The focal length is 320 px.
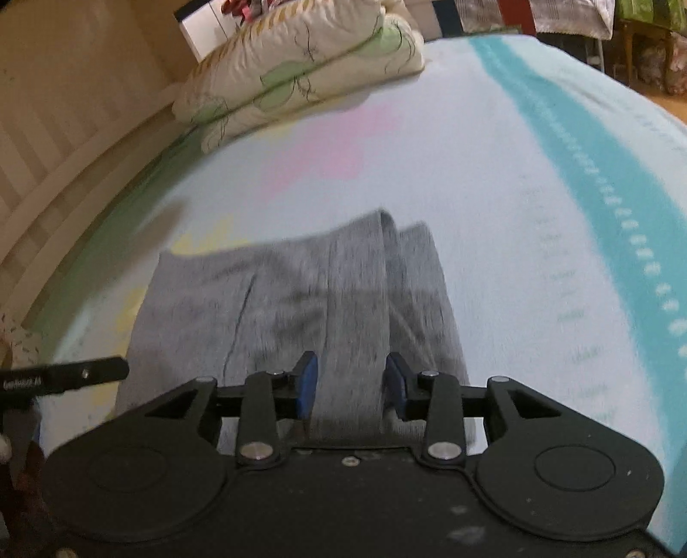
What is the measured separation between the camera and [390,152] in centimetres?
35.1

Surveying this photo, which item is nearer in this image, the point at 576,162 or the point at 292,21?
the point at 576,162

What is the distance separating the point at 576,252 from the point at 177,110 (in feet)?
2.939

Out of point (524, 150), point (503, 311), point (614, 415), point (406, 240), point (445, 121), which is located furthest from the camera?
point (445, 121)

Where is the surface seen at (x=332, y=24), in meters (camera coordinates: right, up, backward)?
(-0.039, 0.525, -0.465)

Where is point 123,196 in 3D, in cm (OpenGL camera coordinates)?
(-72.8, 30.3, -79.4)

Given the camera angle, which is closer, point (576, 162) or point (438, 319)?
point (438, 319)

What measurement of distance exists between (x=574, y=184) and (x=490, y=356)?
0.177m

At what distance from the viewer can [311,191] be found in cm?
35.3

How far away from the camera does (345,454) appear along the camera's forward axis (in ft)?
0.193

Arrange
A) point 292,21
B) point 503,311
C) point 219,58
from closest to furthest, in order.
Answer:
point 503,311
point 292,21
point 219,58

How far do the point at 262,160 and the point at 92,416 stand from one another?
0.466 meters

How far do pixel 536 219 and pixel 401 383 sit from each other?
17.9 centimetres

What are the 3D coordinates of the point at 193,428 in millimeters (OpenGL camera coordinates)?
(-36, -31, -61)

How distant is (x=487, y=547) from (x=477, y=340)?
0.460 ft

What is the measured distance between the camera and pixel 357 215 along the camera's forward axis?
0.939ft

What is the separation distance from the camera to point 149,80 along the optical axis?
33.57 inches

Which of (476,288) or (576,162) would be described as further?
(576,162)

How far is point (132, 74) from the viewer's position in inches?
30.75

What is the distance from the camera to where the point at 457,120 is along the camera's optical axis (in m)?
0.353

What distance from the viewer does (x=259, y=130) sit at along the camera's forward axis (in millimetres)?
668

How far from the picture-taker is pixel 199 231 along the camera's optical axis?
0.408m

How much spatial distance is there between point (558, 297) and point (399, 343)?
0.326ft
